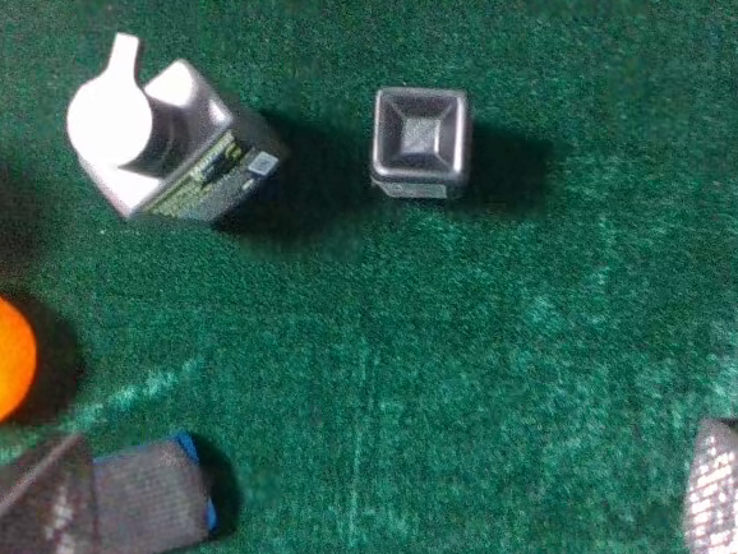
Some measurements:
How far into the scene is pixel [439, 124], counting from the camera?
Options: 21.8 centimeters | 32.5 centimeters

32.5 centimeters

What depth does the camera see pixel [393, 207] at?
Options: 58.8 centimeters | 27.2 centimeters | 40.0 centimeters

40.0 centimeters

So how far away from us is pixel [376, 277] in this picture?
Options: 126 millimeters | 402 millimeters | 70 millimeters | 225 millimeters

402 millimeters

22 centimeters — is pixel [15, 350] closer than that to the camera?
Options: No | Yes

No

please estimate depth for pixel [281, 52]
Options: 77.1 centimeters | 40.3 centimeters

40.3 centimeters

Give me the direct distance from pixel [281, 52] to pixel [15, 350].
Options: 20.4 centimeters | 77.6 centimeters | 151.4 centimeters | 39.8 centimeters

20.4 centimeters

